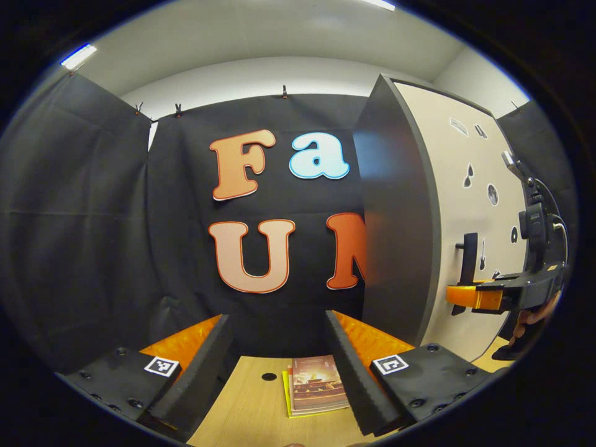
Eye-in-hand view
Out of the spot at pixel (315, 94) and the cabinet at pixel (395, 235), closest to the camera is the cabinet at pixel (395, 235).
The spot at pixel (350, 103) lies at roughly 748 mm from the camera.
The vector from the spot at pixel (315, 94) to the cabinet at pixel (395, 235) has a length of 836 mm.
